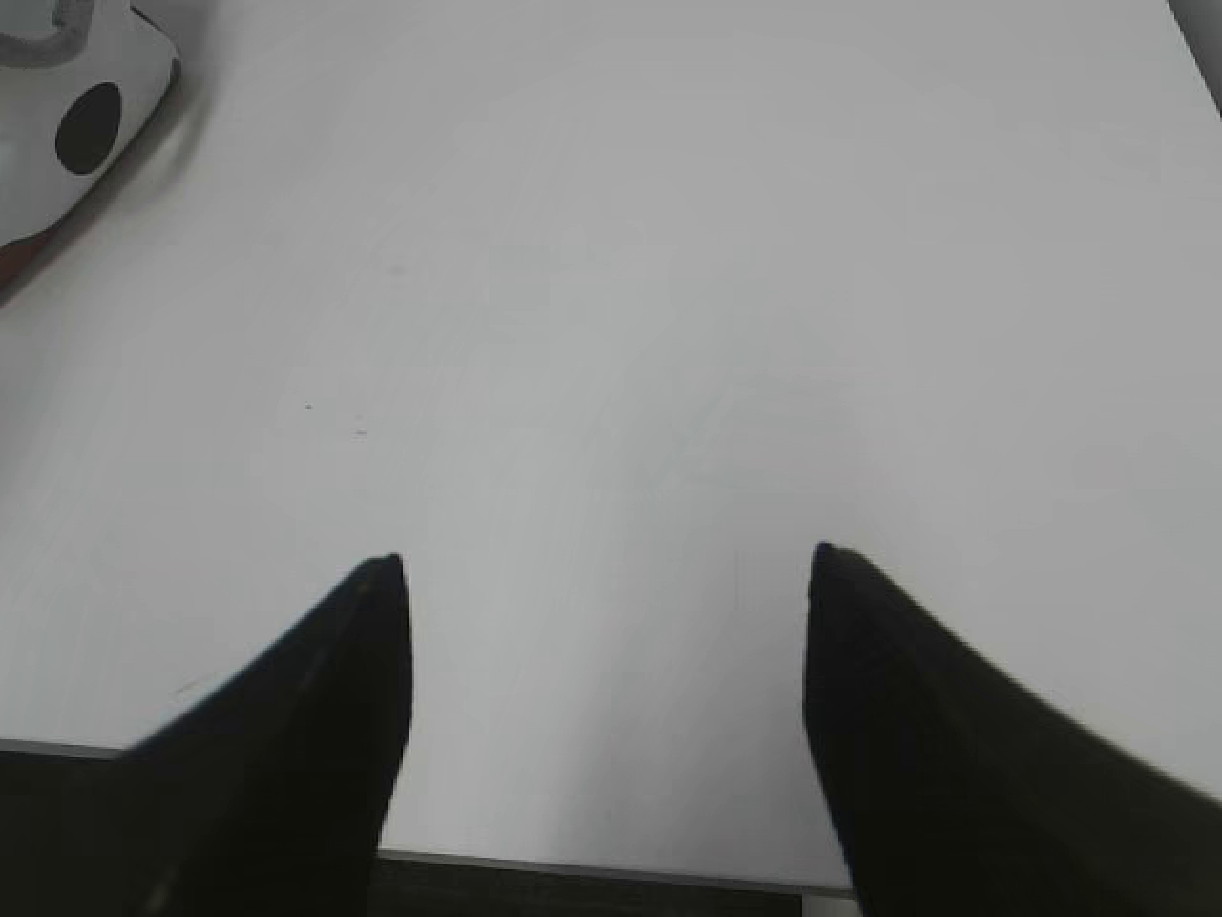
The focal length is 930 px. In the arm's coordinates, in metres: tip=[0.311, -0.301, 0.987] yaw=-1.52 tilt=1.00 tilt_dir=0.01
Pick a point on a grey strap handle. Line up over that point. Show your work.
Grey strap handle: at (69, 46)
Where the gripper would land: (552, 874)
Gap right in the picture ≈ -0.222 m
Gap up in the picture ≈ 0.327 m
Picture right, in the arm's axes = (cos(yaw), sin(yaw)) = (cos(-1.52), sin(-1.52)) = (0.051, -0.999)
Picture up, in the arm's axes = (-sin(yaw), cos(yaw)) = (0.999, 0.051)
Move = gap right × picture right + gap up × picture up = -0.222 × (0.051, -0.999) + 0.327 × (0.999, 0.051) = (0.315, 0.238) m
Target = tip + move = (0.311, -0.301) + (0.315, 0.238) = (0.626, -0.063) m
Length of the move = √(0.315² + 0.238²) = 0.395 m
Lined up before moving (within 0.02 m)? 0.395 ≥ 0.02, so no
